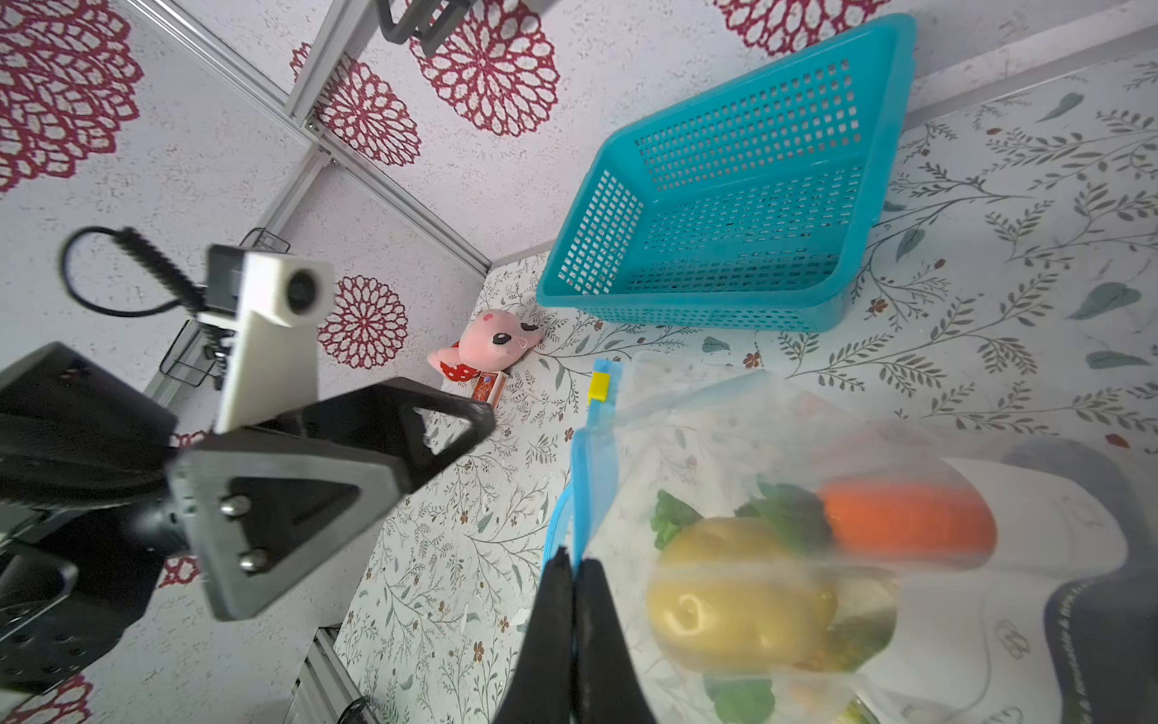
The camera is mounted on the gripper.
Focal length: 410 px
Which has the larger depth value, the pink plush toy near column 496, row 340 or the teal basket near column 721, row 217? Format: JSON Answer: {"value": "pink plush toy"}
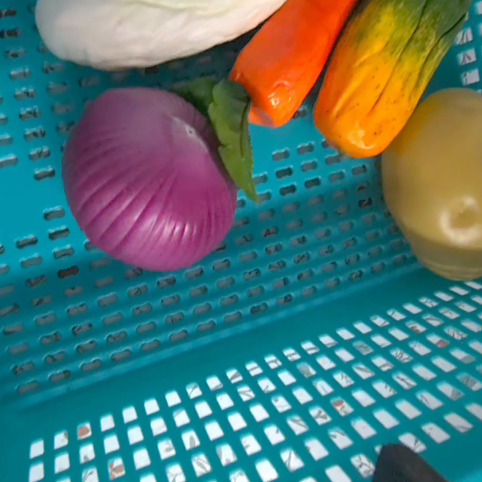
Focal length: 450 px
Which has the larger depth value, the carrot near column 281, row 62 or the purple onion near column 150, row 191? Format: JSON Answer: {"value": "carrot"}
